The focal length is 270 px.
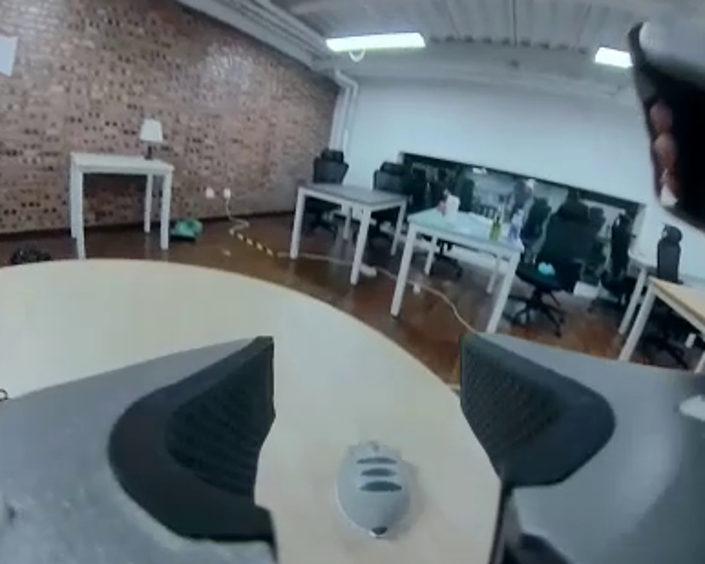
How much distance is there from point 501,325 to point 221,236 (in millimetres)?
2825

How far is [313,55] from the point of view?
293.4 centimetres

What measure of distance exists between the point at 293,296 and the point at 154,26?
289.9 cm

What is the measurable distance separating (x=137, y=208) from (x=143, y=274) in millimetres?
2535

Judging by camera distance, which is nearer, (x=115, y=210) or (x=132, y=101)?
(x=132, y=101)

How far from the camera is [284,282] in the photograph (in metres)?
2.276

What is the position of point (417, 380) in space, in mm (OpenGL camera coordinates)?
(101, -160, -441)

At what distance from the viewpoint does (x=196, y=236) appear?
2.645 metres

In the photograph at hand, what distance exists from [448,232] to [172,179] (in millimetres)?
2732

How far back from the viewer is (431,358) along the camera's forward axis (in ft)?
5.756

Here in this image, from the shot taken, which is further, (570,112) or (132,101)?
(570,112)

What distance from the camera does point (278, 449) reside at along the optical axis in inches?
11.82

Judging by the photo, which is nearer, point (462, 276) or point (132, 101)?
point (132, 101)

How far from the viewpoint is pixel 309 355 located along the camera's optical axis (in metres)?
0.458

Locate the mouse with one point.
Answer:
(375,490)

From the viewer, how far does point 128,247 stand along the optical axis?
80.76 inches

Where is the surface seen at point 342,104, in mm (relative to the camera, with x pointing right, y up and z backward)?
(-183, 2819, -3789)

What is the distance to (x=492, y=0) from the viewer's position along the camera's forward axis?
4.906 feet
